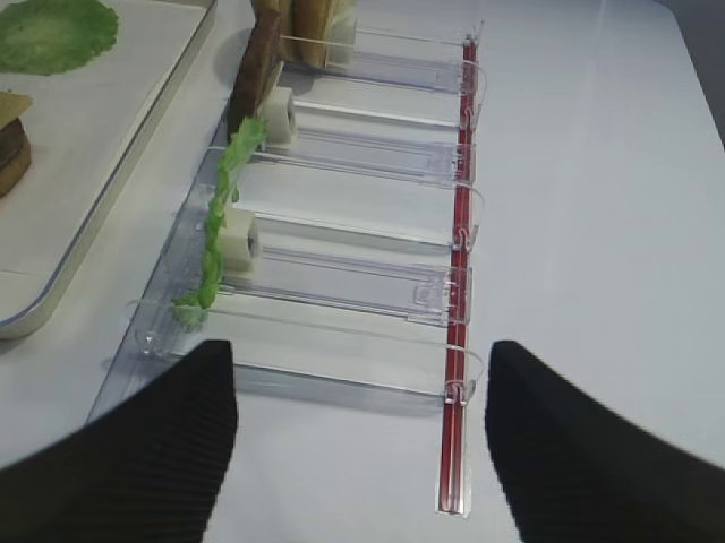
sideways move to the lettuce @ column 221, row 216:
Left: 6.1 cm
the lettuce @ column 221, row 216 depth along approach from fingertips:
12.4 cm
